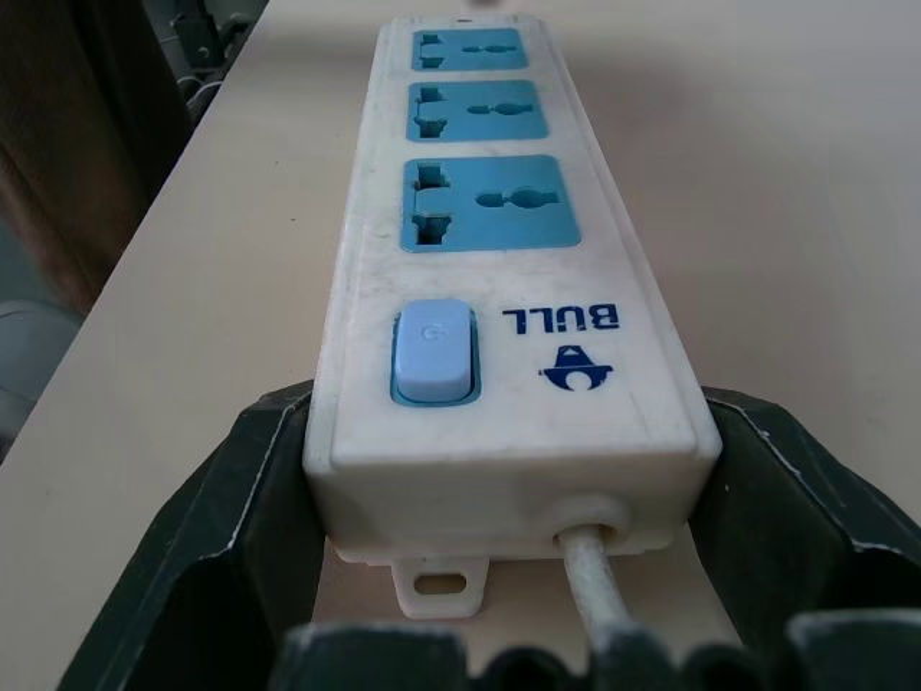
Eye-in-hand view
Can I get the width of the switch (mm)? About 10 mm
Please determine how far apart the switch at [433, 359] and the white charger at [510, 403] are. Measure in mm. About 12 mm
